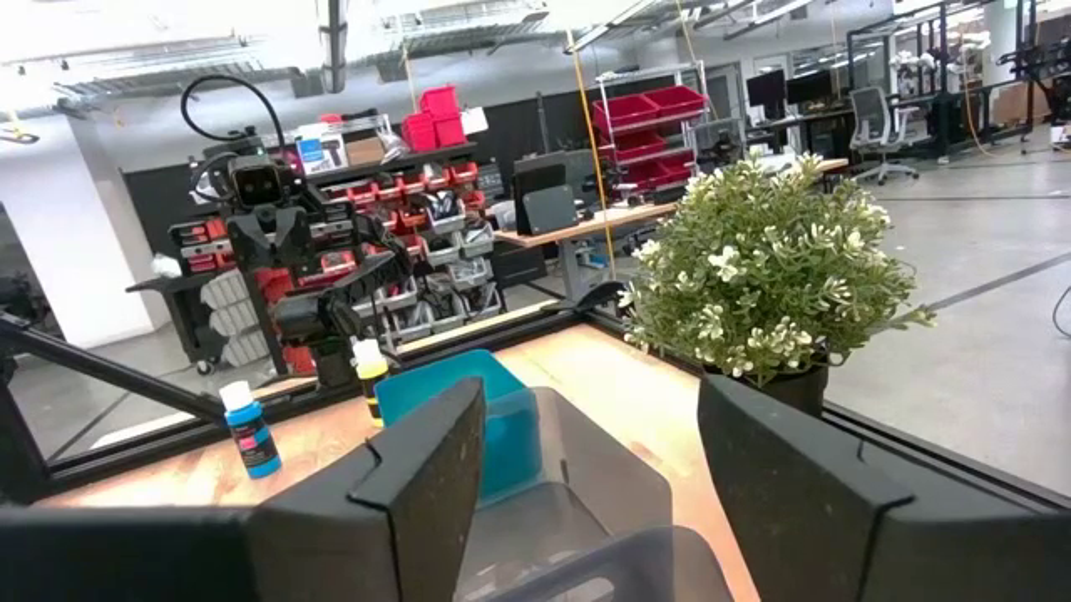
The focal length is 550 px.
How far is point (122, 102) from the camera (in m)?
3.932
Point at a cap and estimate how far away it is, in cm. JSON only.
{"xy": [236, 393], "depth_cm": 55.3}
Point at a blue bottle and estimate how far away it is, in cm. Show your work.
Position in the image: (251, 433)
Opposite edges: (231, 383), (268, 474)
Span in pixels = sqrt((268 - 231)^2 + (474 - 383)^2) = 98 px
Real span: about 10.4 cm
Depth = focal length * real span / span in pixels = 550 * 10.4 / 98 = 58.4 cm
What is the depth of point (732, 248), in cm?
32.6
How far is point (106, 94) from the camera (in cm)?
389.0
